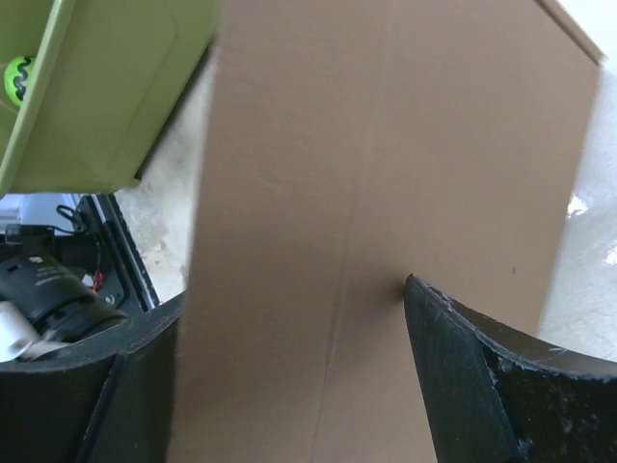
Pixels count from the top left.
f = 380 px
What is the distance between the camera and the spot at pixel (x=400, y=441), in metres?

0.164 m

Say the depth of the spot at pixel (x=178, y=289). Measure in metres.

0.494 m

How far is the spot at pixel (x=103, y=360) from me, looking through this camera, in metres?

0.067 m

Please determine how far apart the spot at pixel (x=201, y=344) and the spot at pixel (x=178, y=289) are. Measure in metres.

0.422 m

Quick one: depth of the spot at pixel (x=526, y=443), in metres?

0.067 m

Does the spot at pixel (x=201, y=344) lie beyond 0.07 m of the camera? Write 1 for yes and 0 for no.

1

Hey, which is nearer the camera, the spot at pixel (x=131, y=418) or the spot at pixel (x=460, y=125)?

The spot at pixel (x=131, y=418)

